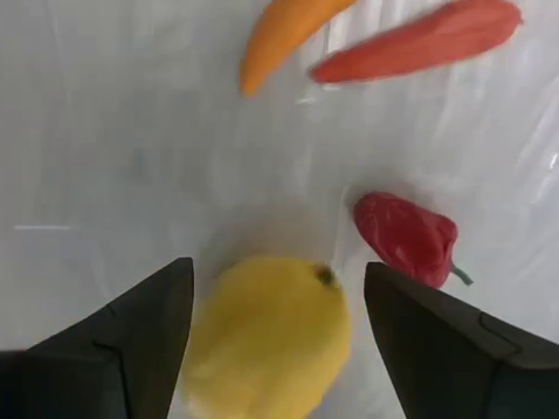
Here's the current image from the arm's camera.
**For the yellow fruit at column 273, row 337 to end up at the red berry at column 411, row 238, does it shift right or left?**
right

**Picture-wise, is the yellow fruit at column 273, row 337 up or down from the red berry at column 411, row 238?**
down

